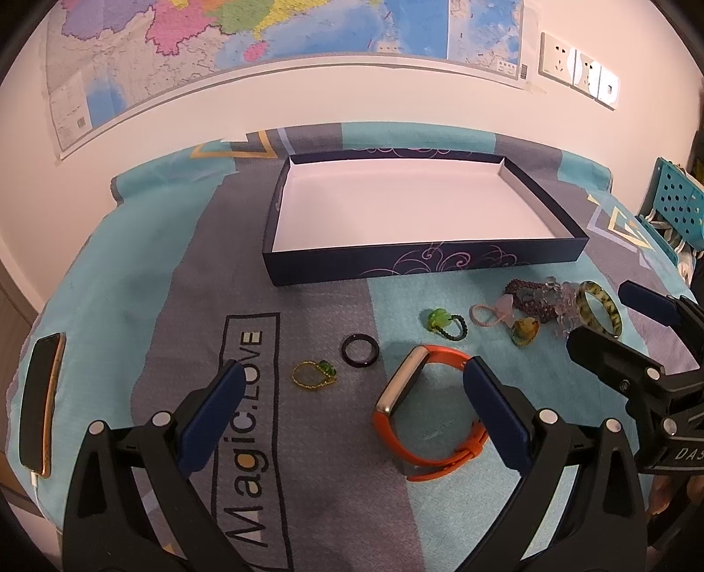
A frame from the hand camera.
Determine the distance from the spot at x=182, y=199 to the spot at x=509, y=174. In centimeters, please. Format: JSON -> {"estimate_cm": 45.1}
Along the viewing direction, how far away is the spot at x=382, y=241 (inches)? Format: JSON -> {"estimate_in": 8.8}
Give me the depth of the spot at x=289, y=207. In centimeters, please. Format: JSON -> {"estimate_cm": 26.3}
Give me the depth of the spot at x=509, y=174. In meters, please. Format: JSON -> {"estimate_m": 0.307}
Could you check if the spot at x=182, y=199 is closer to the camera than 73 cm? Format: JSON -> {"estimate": true}
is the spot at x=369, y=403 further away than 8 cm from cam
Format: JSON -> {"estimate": true}
